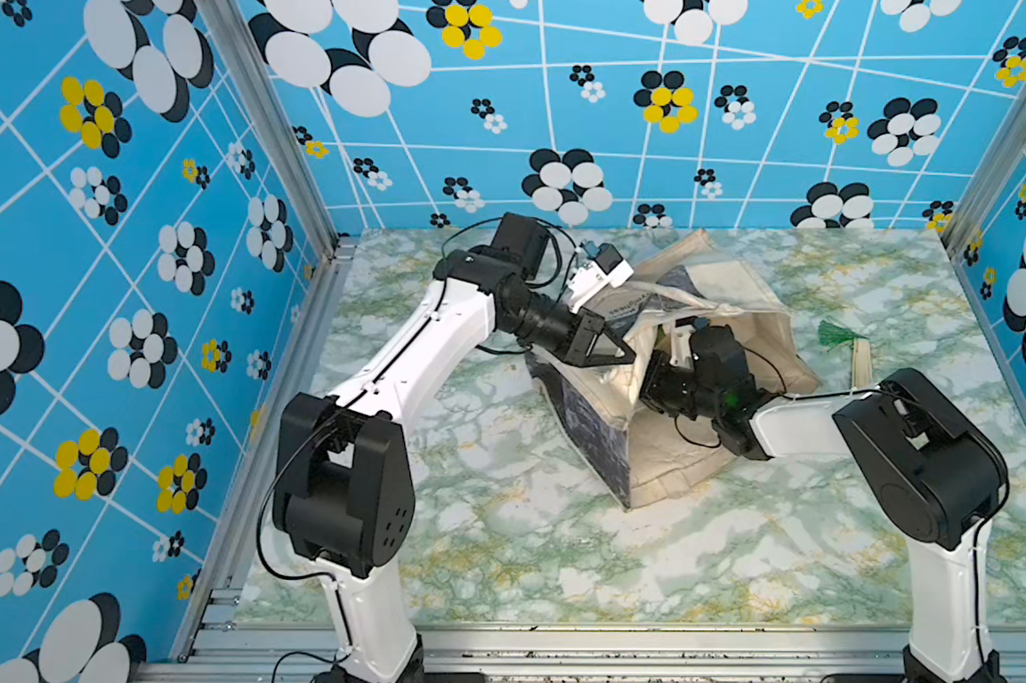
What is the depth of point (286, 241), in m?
1.142
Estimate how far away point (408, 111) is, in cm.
106.0
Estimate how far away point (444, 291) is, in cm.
62.0
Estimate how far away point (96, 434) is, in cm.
71.8
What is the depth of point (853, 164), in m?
1.136
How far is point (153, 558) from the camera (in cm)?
81.3
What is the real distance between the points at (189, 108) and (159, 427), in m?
0.417
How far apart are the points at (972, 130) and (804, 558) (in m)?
0.738
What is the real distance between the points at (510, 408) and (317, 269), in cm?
52.0
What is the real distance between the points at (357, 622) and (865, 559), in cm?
63.2
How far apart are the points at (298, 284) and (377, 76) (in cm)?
41.2
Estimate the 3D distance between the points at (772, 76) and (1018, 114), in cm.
39.2
